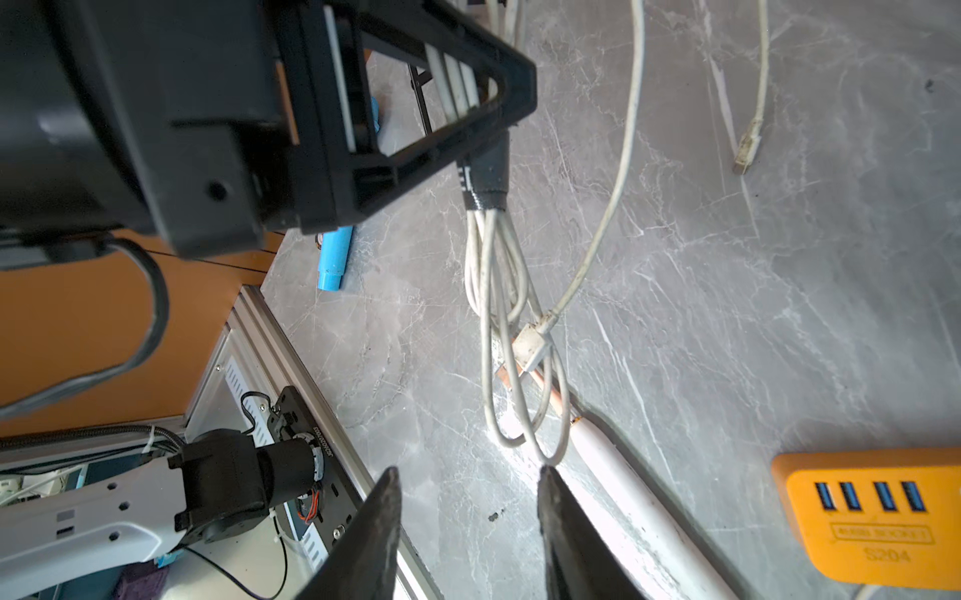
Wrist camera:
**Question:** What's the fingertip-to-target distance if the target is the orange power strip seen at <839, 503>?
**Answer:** ~8.4 inches.

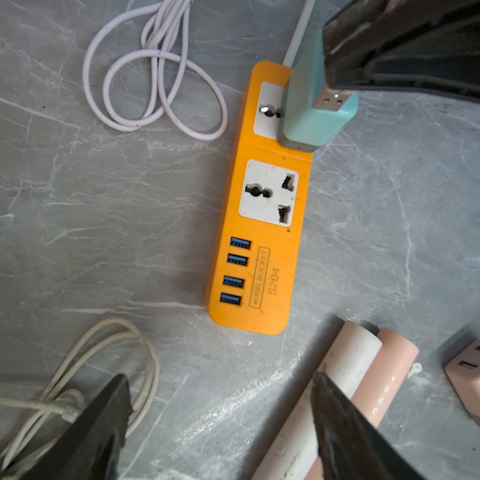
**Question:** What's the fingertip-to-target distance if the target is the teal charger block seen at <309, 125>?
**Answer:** ~4.8 inches.

